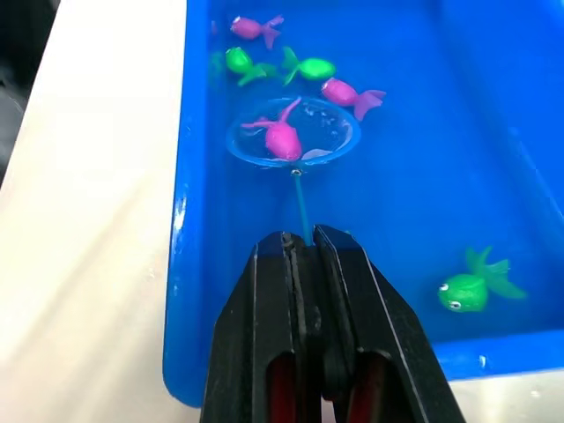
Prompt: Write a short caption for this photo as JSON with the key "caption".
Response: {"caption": "A black gripper holds a small scoop with a pink toy fish in it, over a blue tub of toy fish."}

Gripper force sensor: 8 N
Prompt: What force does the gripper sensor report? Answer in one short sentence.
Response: The gripper force sensor reads 8 N.

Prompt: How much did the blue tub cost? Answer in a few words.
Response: Can't tell from the photo.

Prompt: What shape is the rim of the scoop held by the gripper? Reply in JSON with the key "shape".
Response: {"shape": "round"}

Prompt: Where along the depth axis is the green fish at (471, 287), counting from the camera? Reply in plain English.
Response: The depth is 0.151 m.

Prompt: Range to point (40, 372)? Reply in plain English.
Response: That's 0.167 m.

